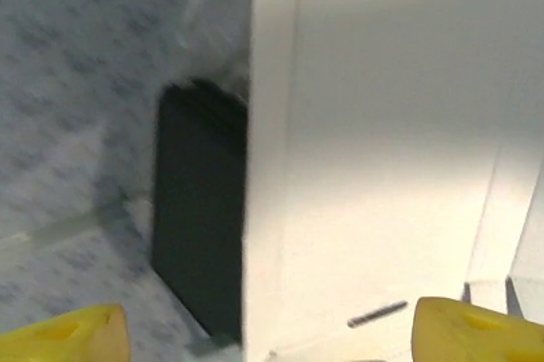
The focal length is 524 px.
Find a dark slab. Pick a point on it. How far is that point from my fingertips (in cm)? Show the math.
Where the fingertips would meet: at (270, 327), depth: about 9.3 cm
Dark slab: at (197, 210), depth: about 60.3 cm
Forward = object depth - fingertip depth = 60.3 - 9.3 = 51.0 cm
Right of the fingertips: about -8.0 cm
Down from the fingertips: about 5.7 cm
Total distance = sqrt(forward^2 + right^2 + down^2) = sqrt(51.0^2 + (-8.0)^2 + 5.7^2) = 51.9 cm
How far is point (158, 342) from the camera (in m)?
0.85
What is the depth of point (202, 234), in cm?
61.0
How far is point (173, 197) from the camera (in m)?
0.64
